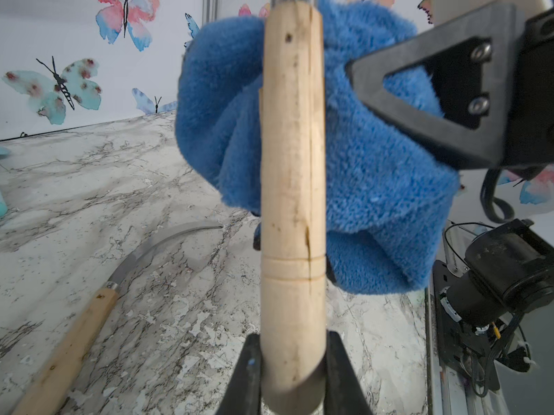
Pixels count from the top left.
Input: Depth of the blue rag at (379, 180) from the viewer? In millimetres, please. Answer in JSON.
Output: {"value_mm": 87}
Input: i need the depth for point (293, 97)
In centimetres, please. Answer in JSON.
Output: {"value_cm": 6.7}
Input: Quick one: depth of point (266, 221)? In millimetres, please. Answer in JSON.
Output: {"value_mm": 68}
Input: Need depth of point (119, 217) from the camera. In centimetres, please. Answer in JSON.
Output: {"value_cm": 33.5}
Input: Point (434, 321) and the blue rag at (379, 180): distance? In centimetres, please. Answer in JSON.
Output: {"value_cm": 35.3}
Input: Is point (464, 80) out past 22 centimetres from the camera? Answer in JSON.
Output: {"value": false}
